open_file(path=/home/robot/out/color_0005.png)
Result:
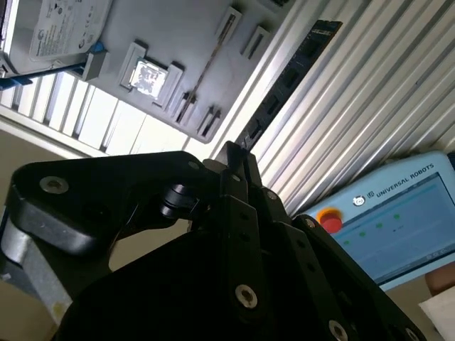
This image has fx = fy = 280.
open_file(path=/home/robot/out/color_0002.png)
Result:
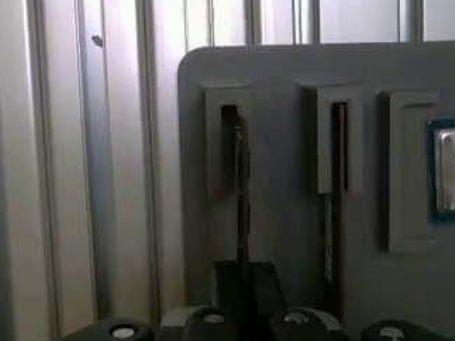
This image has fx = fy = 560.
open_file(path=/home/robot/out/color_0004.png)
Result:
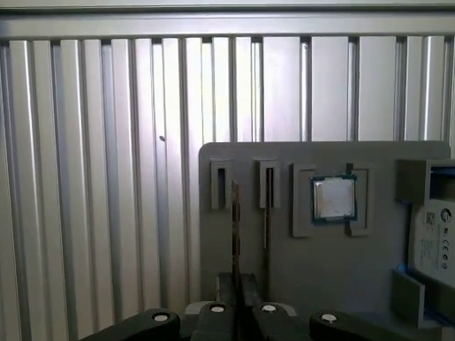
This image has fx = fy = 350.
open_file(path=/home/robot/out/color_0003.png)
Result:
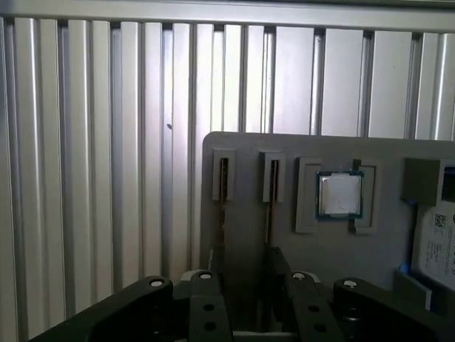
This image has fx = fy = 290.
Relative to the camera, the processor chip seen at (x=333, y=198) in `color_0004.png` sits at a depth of 27cm.
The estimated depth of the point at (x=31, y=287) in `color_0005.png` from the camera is 7cm.
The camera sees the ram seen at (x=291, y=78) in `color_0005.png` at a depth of 14cm.
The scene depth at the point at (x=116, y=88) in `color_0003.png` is 23cm.
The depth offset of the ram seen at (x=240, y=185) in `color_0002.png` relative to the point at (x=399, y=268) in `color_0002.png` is -3cm.
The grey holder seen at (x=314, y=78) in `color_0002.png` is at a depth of 20cm.
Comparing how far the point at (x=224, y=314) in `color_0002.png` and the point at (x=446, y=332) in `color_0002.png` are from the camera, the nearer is the point at (x=224, y=314) in `color_0002.png`.
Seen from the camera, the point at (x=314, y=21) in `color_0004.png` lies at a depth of 29cm.
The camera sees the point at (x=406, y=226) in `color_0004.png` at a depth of 29cm.
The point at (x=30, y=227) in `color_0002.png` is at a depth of 21cm.
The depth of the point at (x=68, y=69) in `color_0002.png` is 20cm.
